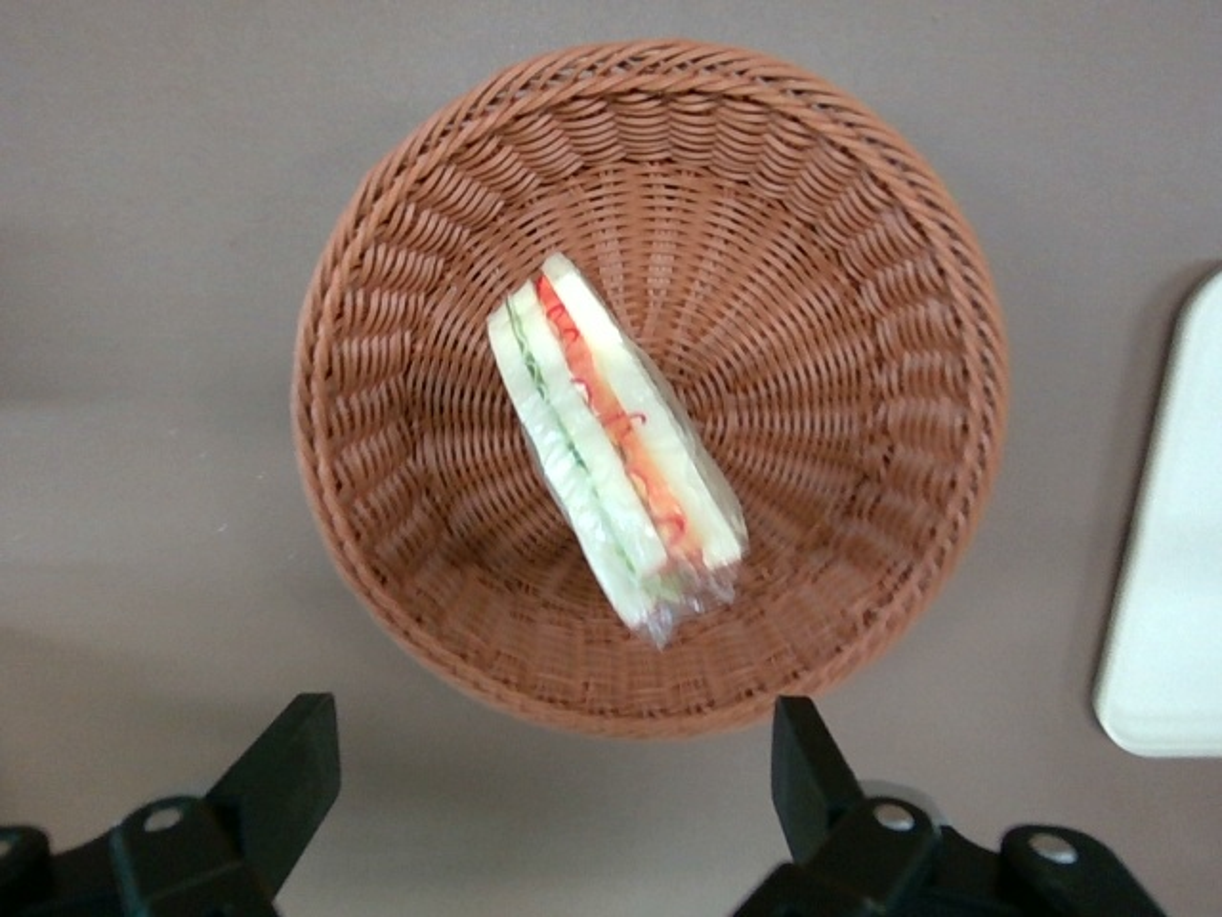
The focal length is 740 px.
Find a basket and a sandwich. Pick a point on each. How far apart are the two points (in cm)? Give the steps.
Basket: at (860, 287), depth ≈ 32.7 cm
Sandwich: at (611, 449), depth ≈ 26.6 cm
Difference in the image plane ≈ 13.2 cm
Depth difference = 32.7 − 26.6 = 6.1 cm
Distance = √(difference in the image plane² + depth difference²) = √(13.2² + 6.1²) = 14.5 cm
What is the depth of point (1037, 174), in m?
0.327
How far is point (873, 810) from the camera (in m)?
0.105
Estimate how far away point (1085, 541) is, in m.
0.379
